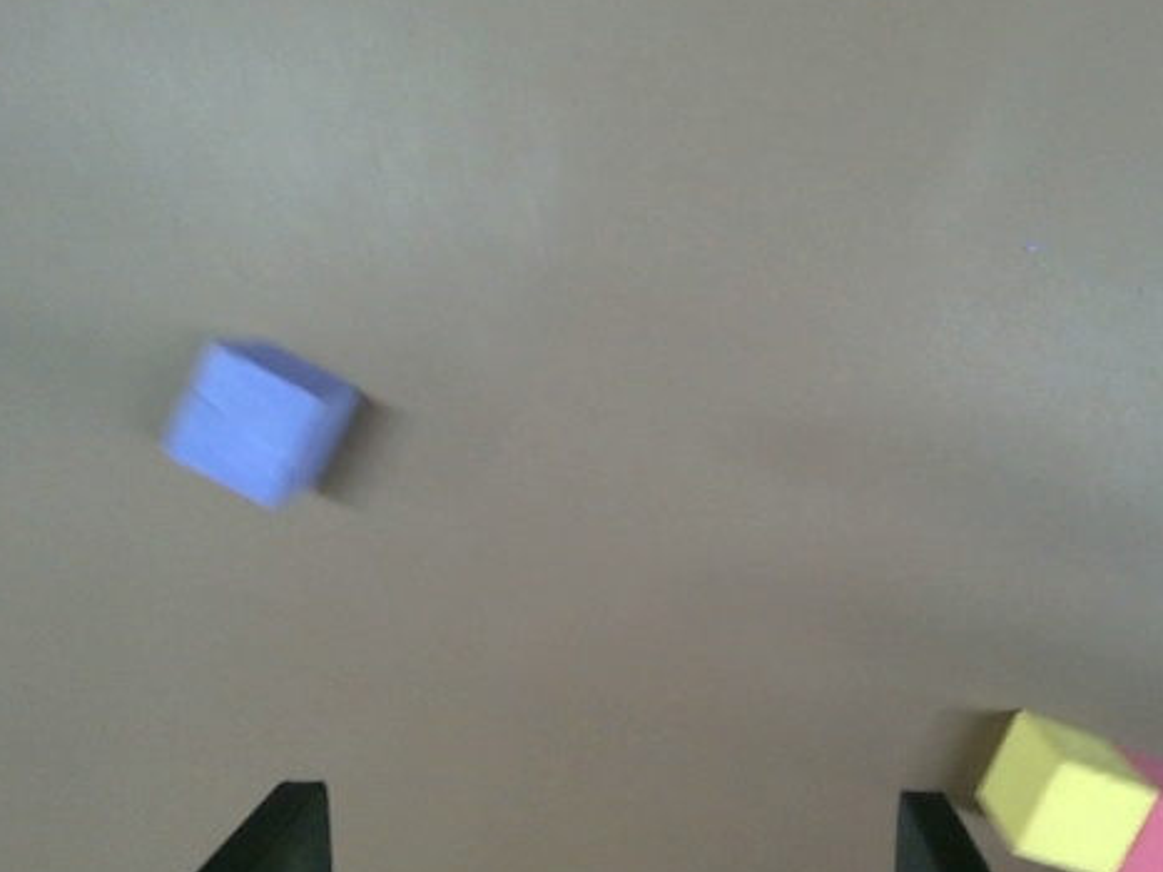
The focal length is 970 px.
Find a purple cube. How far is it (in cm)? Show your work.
Location: (260, 417)
Opposite edges: (190, 386), (330, 456)
Size in pixels = √((330 - 190)² + (456 - 386)²) = 157 px
Actual size ≈ 7.7 cm
Distance from the camera = focal length · actual size / size in pixels = 970 · 7.7 / 157 = 47.6 cm
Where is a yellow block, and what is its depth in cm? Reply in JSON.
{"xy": [1062, 796], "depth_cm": 51.1}
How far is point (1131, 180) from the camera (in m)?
0.515
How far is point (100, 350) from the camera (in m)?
0.520
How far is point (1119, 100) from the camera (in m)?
0.507
